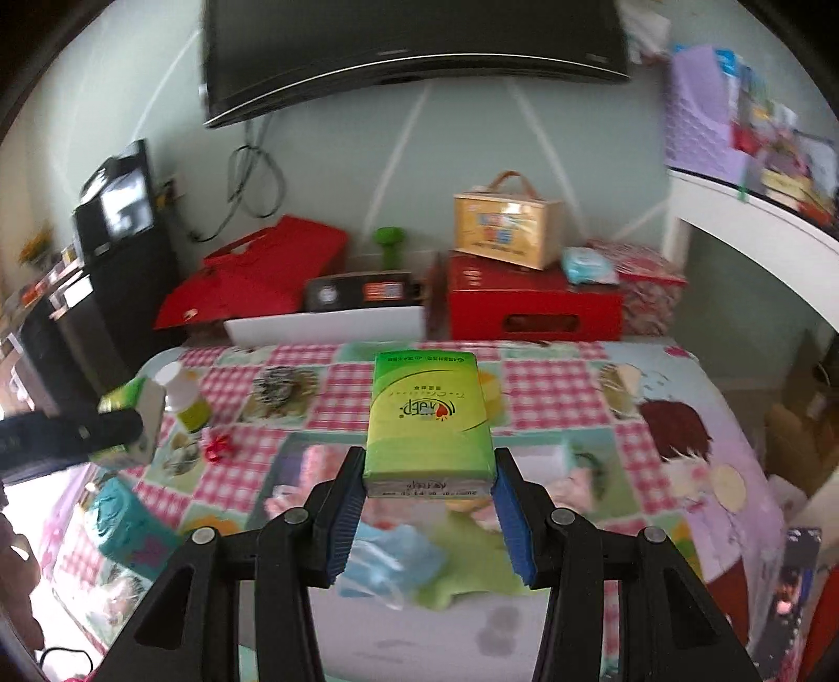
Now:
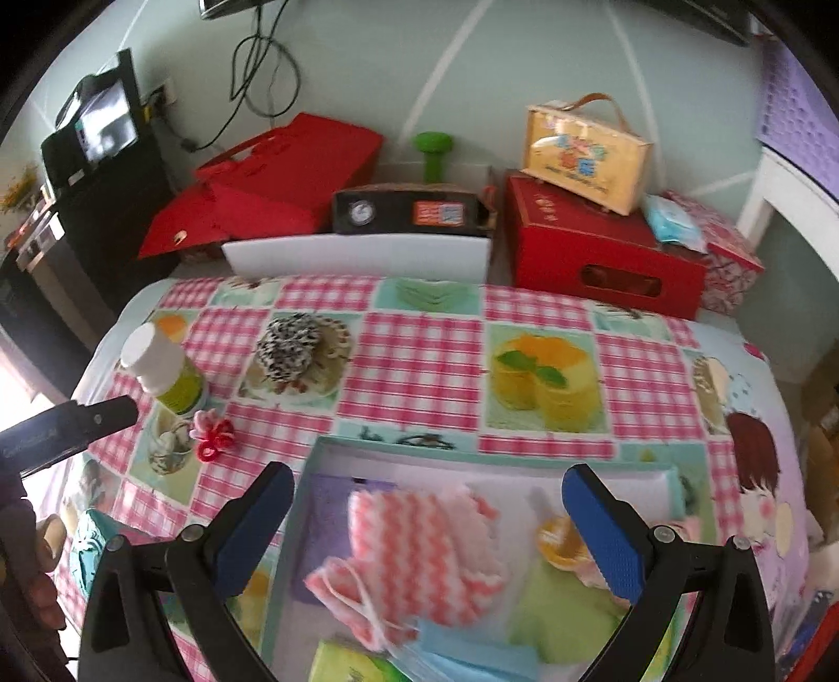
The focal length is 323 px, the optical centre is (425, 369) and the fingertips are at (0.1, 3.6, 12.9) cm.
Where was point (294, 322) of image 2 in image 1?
[279, 370]
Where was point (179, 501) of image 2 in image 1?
[185, 492]
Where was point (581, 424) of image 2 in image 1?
[486, 421]
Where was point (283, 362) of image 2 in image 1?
[270, 393]
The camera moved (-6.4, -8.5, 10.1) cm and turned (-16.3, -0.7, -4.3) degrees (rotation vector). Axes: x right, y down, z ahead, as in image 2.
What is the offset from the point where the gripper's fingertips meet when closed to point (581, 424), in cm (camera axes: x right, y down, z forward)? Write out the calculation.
Same point in image 1: (486, 421)
Lens distortion: too large to triangulate
Depth ≈ 25.4 cm
Right of the camera ≈ 13.5 cm
Down from the camera ≈ 4.7 cm
From the fingertips = (right, down, depth) - fingertips = (13.5, 4.7, 25.4) - (0.1, 3.6, 12.9) = (13.4, 1.1, 12.5) cm
Is that point where the fingertips would close? no
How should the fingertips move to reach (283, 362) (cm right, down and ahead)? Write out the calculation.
Same point in image 1: (270, 393)
Lens distortion: small
Without the rotation = (270, 393) rotated by (16.3, 0.7, 4.3) degrees = (273, 288)
Shift in y = 288 - 362 = -74 px
Pixels from centre = 288 - 369 = -81 px
Depth = (focal length * move down - pixels from centre * move ahead) / shift = (323 * (-8.5) - (-81) * 10.1) / (-74) = (-2745.5 - (-818.1)) / (-74) = -1927.4 / (-74) = 26.0 cm
Right of the camera ≈ -12.3 cm
Down from the camera ≈ -0.7 cm
From the fingertips = (right, down, depth) - fingertips = (-12.3, -0.7, 26.0) - (0.1, 3.6, 12.9) = (-12.4, -4.3, 13.1) cm
Is that point where the fingertips would close? no
